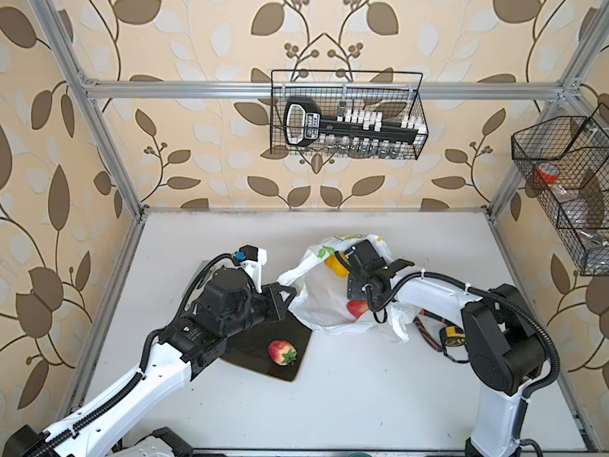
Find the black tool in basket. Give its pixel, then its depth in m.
(303, 125), 0.862 m
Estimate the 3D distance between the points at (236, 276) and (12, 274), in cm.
48.1
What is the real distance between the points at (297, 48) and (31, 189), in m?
0.664
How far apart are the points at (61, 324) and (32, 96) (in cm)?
51.1
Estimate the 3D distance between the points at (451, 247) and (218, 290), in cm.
83.2
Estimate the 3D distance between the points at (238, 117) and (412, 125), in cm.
45.7
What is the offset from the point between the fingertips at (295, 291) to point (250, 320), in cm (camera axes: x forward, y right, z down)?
-11.6, -7.9, 3.7
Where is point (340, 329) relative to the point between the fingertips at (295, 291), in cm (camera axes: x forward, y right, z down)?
10.1, 10.4, 10.0
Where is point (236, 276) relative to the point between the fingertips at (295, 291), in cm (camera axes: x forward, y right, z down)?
-17.1, -9.6, -4.4
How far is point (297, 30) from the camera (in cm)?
84.6
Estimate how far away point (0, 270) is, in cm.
71.0
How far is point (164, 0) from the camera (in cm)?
80.8
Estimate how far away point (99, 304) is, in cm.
106.8
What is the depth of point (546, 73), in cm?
92.0
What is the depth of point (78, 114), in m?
0.962
